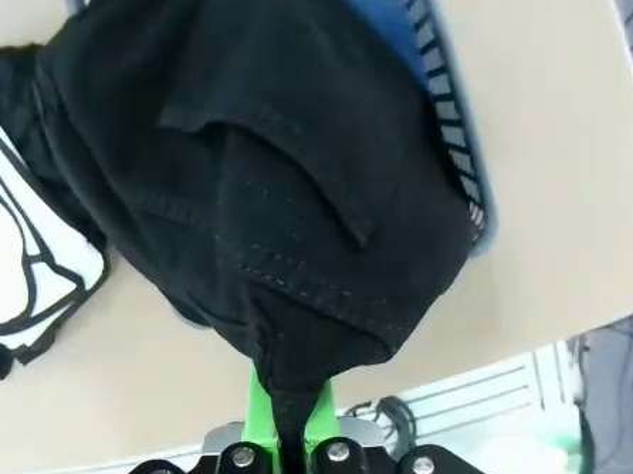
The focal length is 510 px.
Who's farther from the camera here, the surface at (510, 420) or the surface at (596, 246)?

surface at (510, 420)

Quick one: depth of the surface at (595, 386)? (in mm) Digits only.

1415

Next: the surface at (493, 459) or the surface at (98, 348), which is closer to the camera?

surface at (98, 348)

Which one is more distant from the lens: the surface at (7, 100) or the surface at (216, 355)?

surface at (216, 355)

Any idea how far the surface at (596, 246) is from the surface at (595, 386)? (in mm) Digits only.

1247

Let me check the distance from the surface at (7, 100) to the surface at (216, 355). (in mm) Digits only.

309

